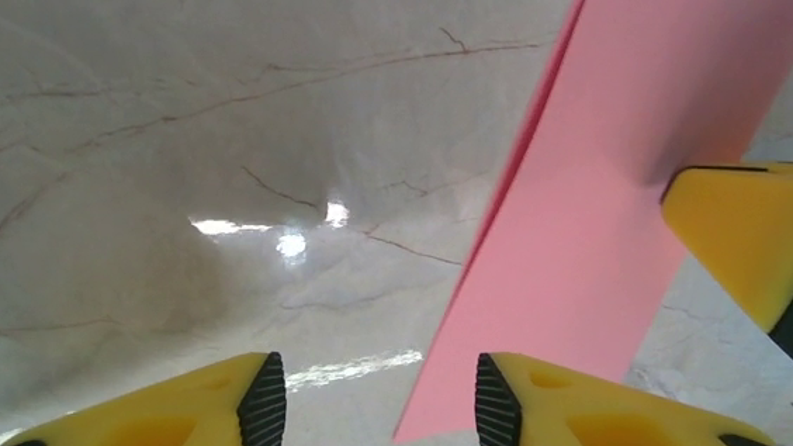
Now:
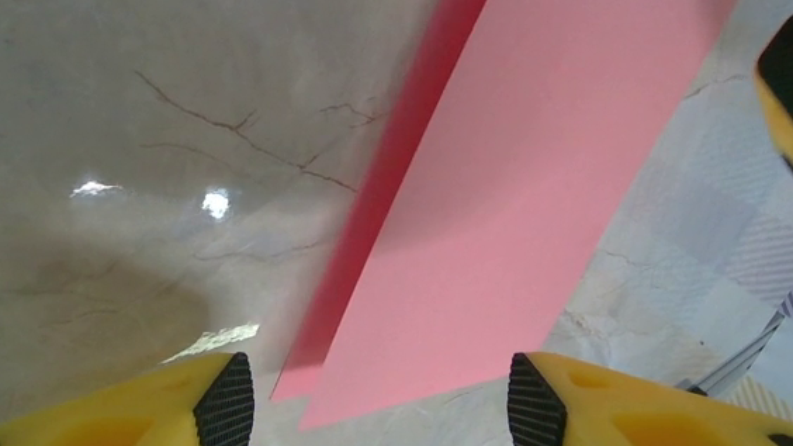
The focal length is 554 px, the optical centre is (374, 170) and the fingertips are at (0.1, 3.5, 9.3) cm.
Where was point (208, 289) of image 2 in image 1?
[292, 332]
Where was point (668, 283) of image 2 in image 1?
[739, 339]
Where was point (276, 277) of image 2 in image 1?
[346, 324]
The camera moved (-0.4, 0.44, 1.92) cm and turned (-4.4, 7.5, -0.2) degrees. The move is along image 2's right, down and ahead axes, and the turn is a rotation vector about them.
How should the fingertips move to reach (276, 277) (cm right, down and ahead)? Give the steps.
Match in image 1: (346, 324)
Lens distortion: small
With the camera's turn undone = (346, 324) rotated by (4.4, -7.5, 0.2) degrees = (273, 281)
Disparity in y = 281 − 277 = 4 px, too small to triangulate
Depth ≈ 9.8 cm
Right of the camera = (x − centre x) × depth / focal length = (276 − 374) × 9.8 / 554 = -1.7 cm
Down from the camera = (y − centre y) × depth / focal length = (277 − 170) × 9.8 / 554 = 1.9 cm
From the fingertips = (right, down, depth) − fingertips = (-1.7, 1.9, 9.8) − (0.1, 3.5, 9.3) = (-1.8, -1.6, 0.5) cm
Is that point where the fingertips would close? maybe
